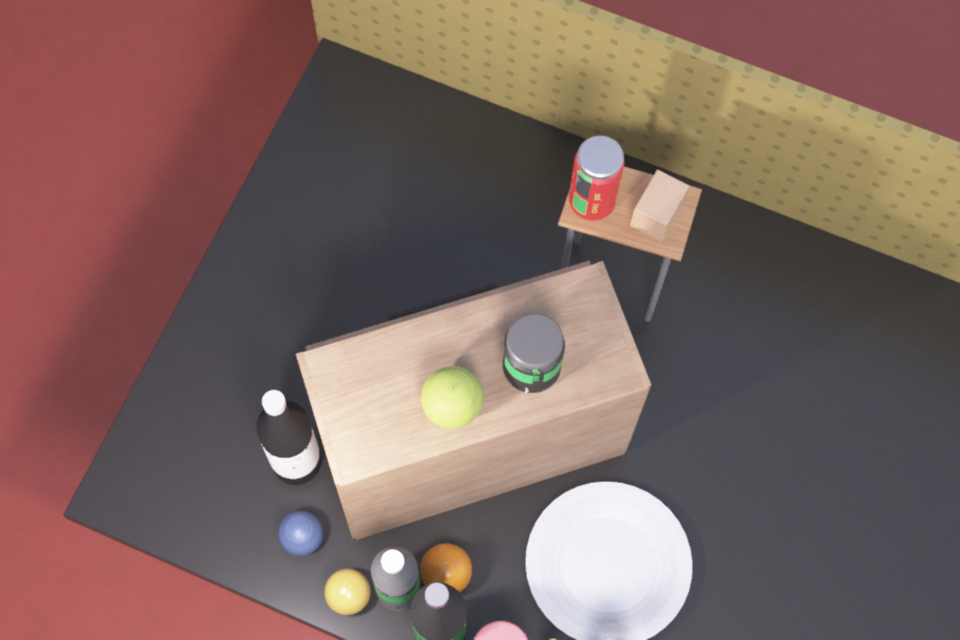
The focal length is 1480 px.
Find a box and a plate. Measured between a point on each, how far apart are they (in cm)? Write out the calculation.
Box: at (659, 205), depth ≈ 206.4 cm
Plate: at (608, 563), depth ≈ 221.9 cm
Offset in the image plane ≈ 52.7 cm
Depth offset = 221.9 − 206.4 = 15.5 cm
Distance = √(offset in the image plane² + depth offset²) = √(52.7² + 15.5²) = 54.9 cm
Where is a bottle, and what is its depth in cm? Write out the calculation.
Location: (395, 577)
Edge pixels: (374, 584), (418, 573)
Span in the image = √((418 − 374)² + (584 − 573)²) = 45 px
Physical span ≈ 6.2 cm
Distance from the camera = focal length × physical span ÷ span in the image = 1480 × 6.2 ÷ 45 = 203.9 cm
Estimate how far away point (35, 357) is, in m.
3.028
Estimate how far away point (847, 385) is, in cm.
232.8
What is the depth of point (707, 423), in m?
2.303
